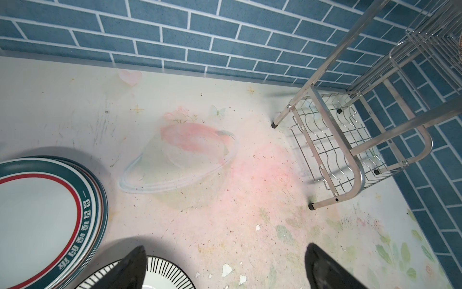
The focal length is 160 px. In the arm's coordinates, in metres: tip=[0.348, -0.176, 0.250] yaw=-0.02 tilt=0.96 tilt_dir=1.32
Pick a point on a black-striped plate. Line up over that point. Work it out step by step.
Black-striped plate: at (166, 276)
Where the gripper would land: (186, 242)
Offset right in the picture ≈ -0.030 m
Offset up in the picture ≈ -0.046 m
Picture right, in the arm's axes = (cos(yaw), sin(yaw)) = (cos(-0.02), sin(-0.02)) = (1.000, -0.020)
Picture up, in the arm's axes = (-sin(yaw), cos(yaw)) = (0.020, 1.000)
Move = offset right × picture right + offset up × picture up = -0.030 × (1.000, -0.020) + (-0.046) × (0.020, 1.000) = (-0.031, -0.045) m
Target = tip + move = (0.348, -0.176) + (-0.031, -0.045) = (0.317, -0.221) m
Length of the move = √((-0.031)² + (-0.045)²) = 0.055 m
Lined up before moving (within 0.02 m)? 0.055 ≥ 0.02, so no
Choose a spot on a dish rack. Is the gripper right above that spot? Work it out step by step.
Dish rack: at (353, 167)
Where the gripper would land: (186, 242)
Offset right in the picture ≈ 0.270 m
Offset up in the picture ≈ 0.110 m
Picture right, in the arm's axes = (cos(yaw), sin(yaw)) = (cos(-0.02), sin(-0.02)) = (1.000, -0.020)
Picture up, in the arm's axes = (-sin(yaw), cos(yaw)) = (0.020, 1.000)
Move = offset right × picture right + offset up × picture up = 0.270 × (1.000, -0.020) + 0.110 × (0.020, 1.000) = (0.272, 0.105) m
Target = tip + move = (0.348, -0.176) + (0.272, 0.105) = (0.620, -0.071) m
Length of the move = √(0.272² + 0.105²) = 0.292 m
Lined up (within 0.02 m)? 0.292 ≥ 0.02, so no
